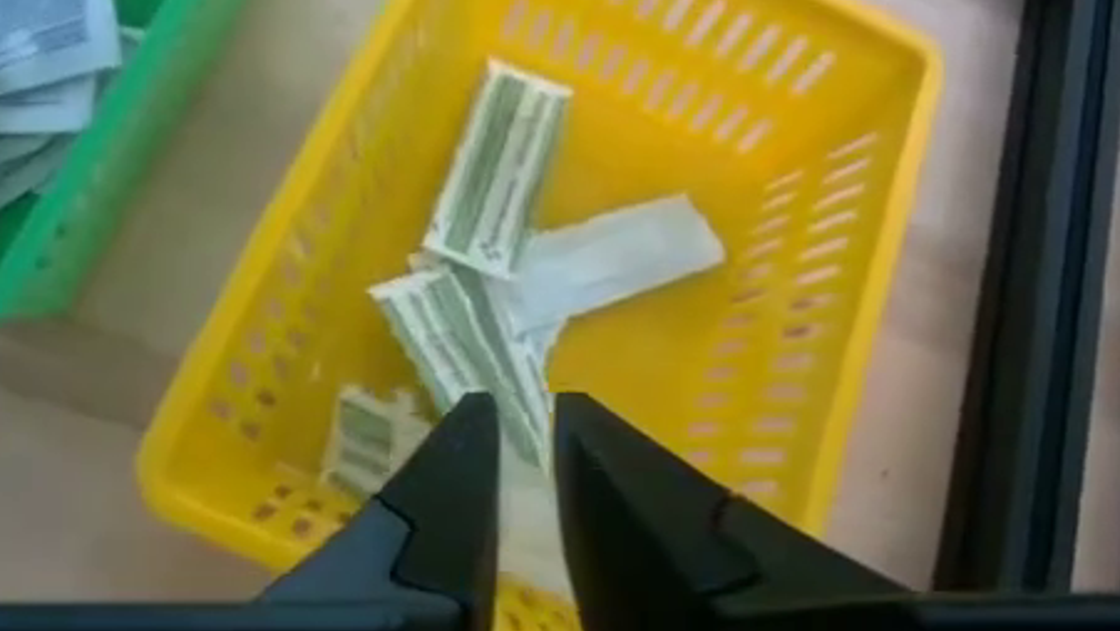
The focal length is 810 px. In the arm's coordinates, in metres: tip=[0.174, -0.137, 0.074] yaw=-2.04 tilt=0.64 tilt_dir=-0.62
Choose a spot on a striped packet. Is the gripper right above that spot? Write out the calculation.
Striped packet: pixel (487, 199)
Where the gripper would land: (465, 476)
Offset right in the image ≈ 0.004 m
Offset up in the image ≈ 0.067 m
Image right, in the arm's axes = (cos(yaw), sin(yaw)) = (cos(-2.04), sin(-2.04)) = (-0.452, -0.892)
Image up, in the arm's axes = (-sin(yaw), cos(yaw)) = (0.892, -0.452)
Move = offset right * image right + offset up * image up = 0.004 * (-0.452, -0.892) + 0.067 * (0.892, -0.452) = (0.058, -0.034) m
Target = tip + move = (0.174, -0.137) + (0.058, -0.034) = (0.232, -0.171) m
Length of the move = sqrt(0.058^2 + (-0.034)^2) = 0.067 m
Lined up (within 0.02 m)? 0.067 >= 0.02, so no
